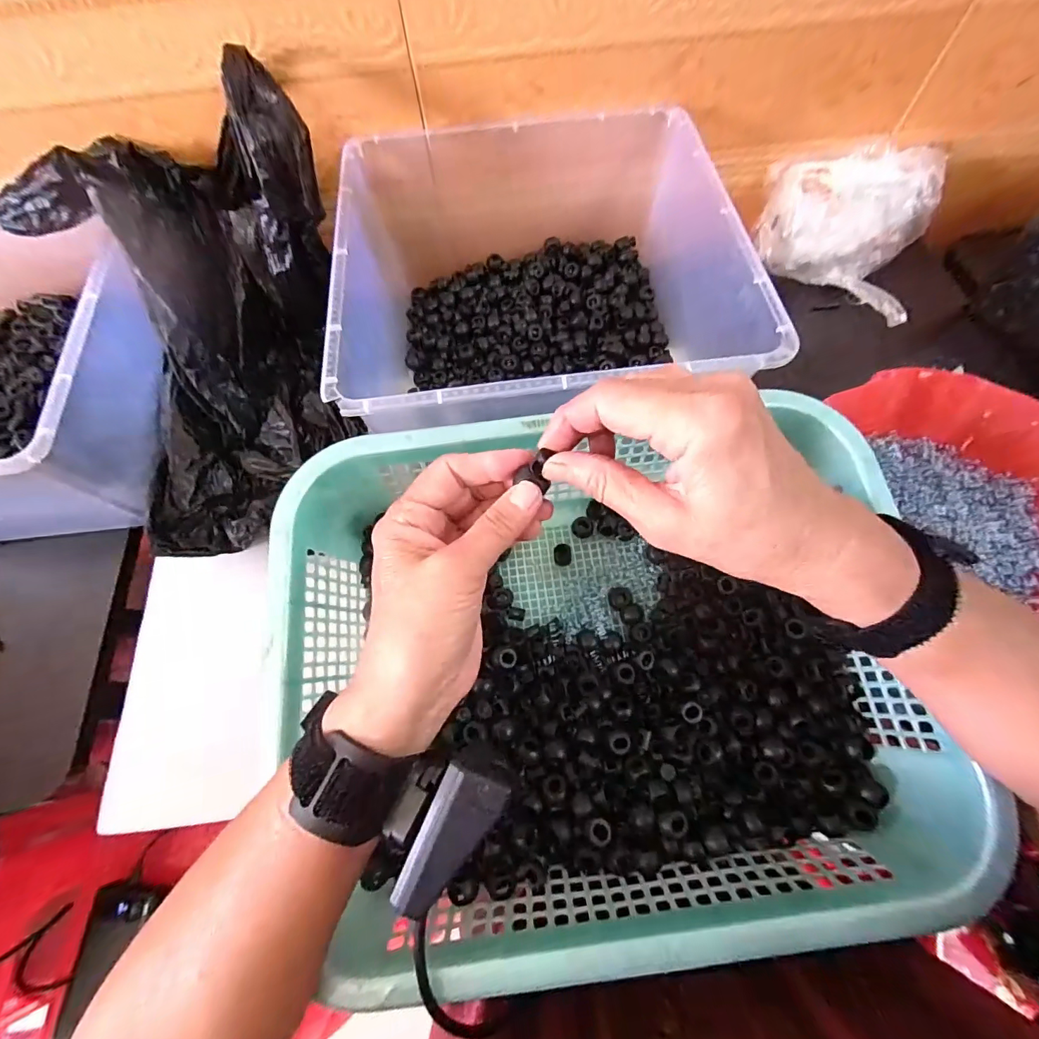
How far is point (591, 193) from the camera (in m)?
0.334
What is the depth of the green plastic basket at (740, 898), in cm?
29.4
